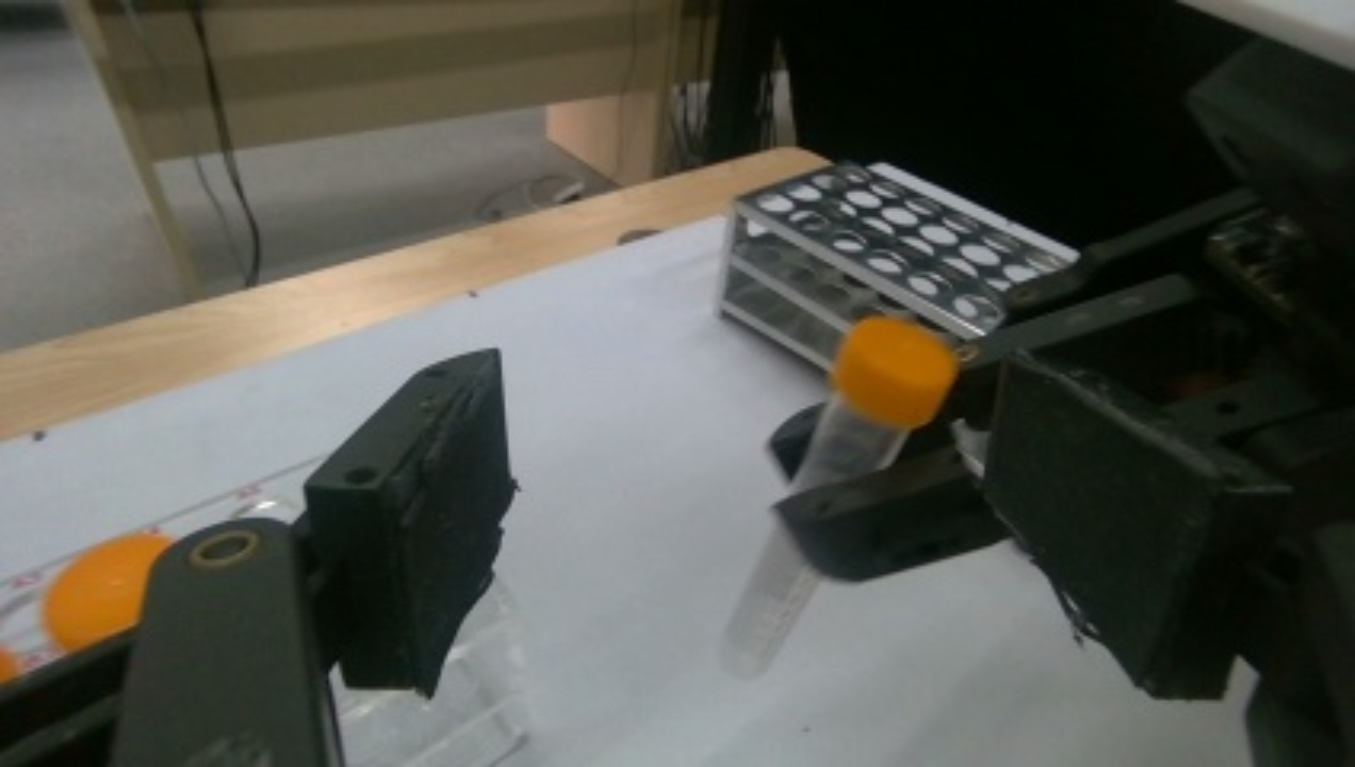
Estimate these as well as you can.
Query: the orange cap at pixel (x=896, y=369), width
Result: 2.0 cm
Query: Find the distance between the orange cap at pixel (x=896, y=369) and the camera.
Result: 12.3 cm
